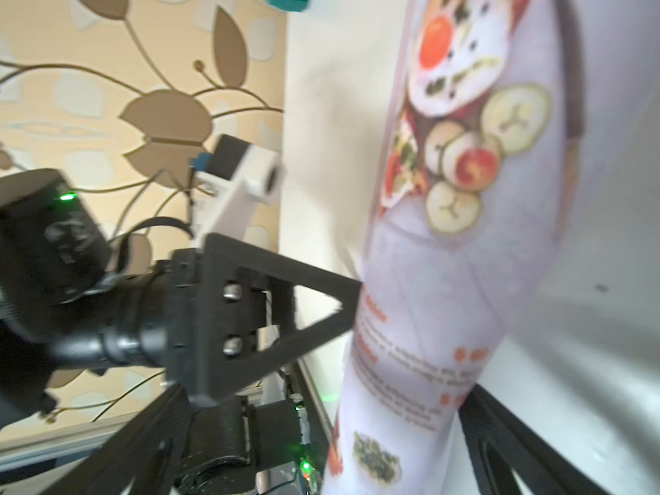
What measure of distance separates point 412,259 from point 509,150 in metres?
0.033

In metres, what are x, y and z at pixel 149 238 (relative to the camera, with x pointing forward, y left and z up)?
(0.518, 0.345, 0.016)

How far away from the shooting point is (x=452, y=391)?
82 millimetres

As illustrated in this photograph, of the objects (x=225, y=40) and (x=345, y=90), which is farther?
(x=225, y=40)

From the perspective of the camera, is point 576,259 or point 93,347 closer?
point 576,259

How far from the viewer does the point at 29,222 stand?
12.9cm

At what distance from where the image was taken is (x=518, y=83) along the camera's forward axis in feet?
0.198

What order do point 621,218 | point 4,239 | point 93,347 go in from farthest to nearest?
point 93,347 > point 4,239 > point 621,218

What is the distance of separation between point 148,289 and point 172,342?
0.058m

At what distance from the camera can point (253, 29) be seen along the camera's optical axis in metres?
0.480

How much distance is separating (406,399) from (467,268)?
0.134 feet

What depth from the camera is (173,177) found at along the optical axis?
502mm

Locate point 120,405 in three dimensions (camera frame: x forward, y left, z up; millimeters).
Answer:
(624, 480, -336)

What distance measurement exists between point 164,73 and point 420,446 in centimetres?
57.3

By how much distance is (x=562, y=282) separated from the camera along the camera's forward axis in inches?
3.90

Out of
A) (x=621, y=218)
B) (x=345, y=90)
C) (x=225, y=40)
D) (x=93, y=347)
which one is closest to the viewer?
(x=621, y=218)

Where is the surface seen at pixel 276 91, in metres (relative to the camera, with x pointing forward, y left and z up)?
(0.528, 0.105, 0.281)

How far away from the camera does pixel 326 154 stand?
298 millimetres

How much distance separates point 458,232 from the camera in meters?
0.072

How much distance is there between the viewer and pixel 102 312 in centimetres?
16.8

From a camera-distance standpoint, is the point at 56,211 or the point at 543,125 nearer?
the point at 543,125

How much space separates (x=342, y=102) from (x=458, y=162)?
21.5 cm

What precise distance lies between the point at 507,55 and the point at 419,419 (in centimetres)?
9.1
